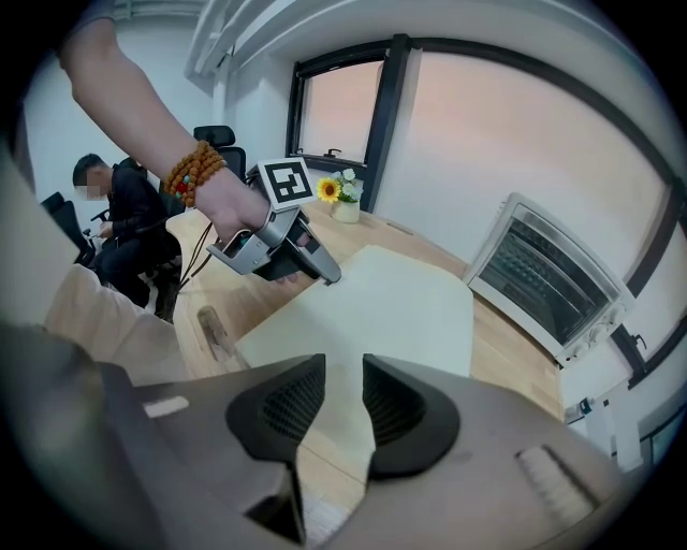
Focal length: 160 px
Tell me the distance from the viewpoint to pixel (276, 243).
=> 184 millimetres
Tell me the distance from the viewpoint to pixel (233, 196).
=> 153 millimetres
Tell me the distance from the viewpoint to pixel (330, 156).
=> 1078 millimetres
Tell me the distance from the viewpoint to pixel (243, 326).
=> 228 millimetres
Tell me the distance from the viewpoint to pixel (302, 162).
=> 187 millimetres
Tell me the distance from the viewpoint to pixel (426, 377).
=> 69 millimetres
